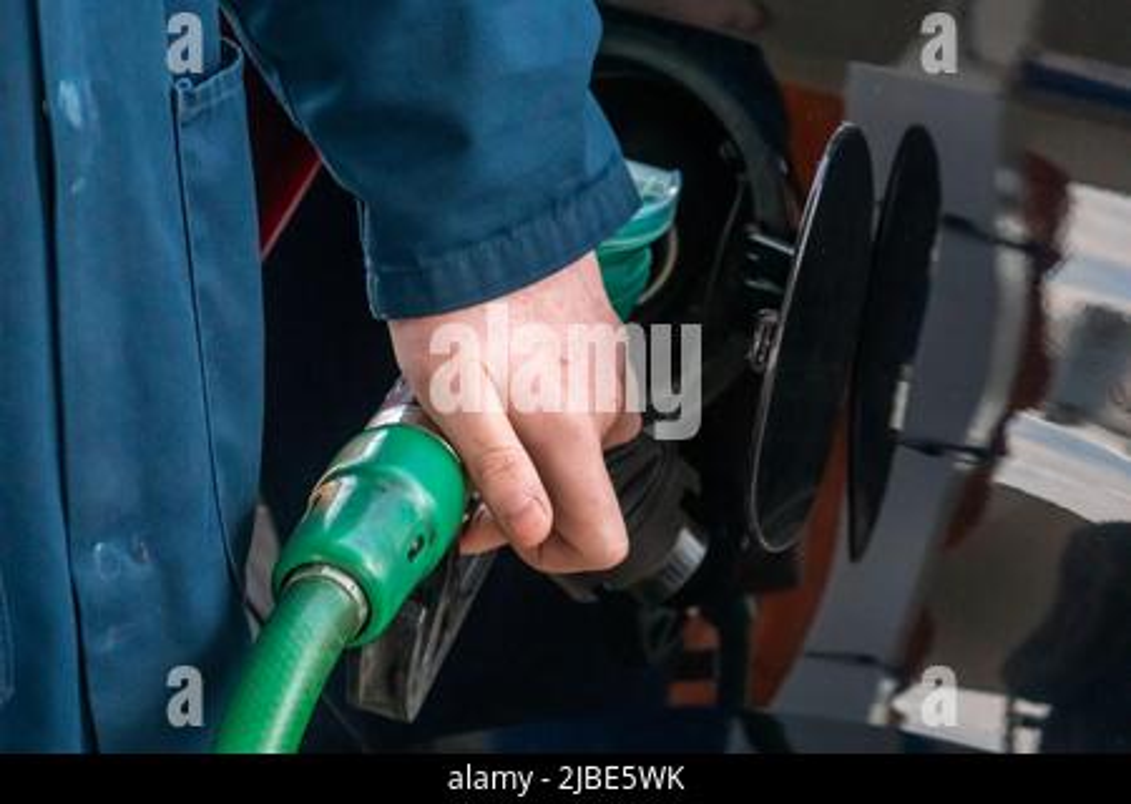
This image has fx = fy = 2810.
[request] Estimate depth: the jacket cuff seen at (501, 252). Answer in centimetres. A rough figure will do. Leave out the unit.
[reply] 131
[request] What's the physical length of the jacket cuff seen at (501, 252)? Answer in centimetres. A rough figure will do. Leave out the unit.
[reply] 14
